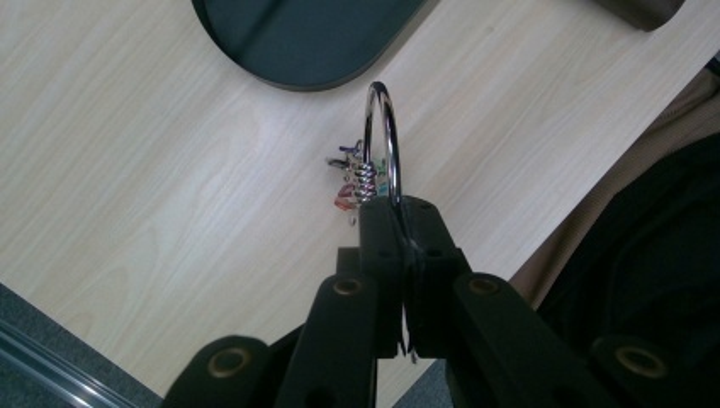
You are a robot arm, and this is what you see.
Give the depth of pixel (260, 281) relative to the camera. ~0.305 m
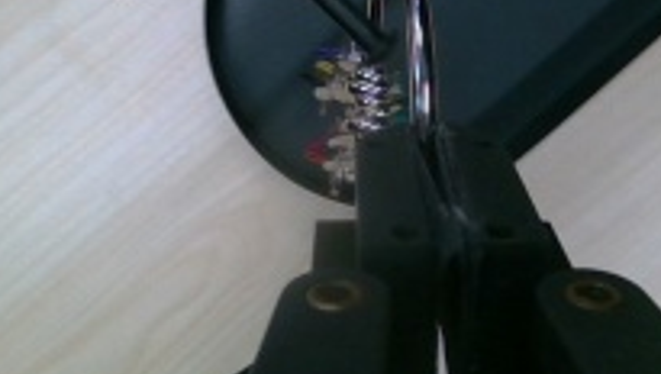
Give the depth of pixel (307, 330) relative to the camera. ~0.068 m
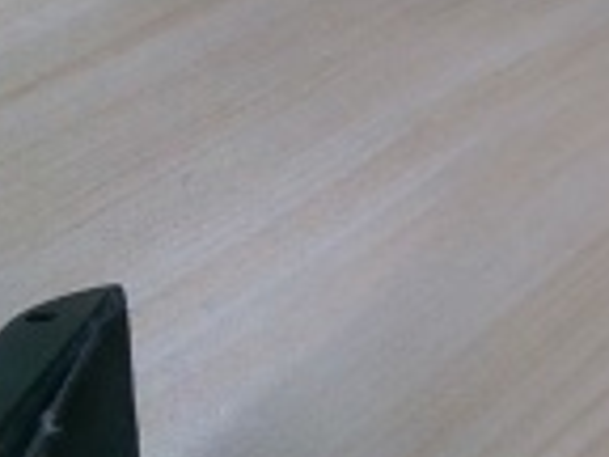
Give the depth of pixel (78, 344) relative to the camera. ~0.086 m
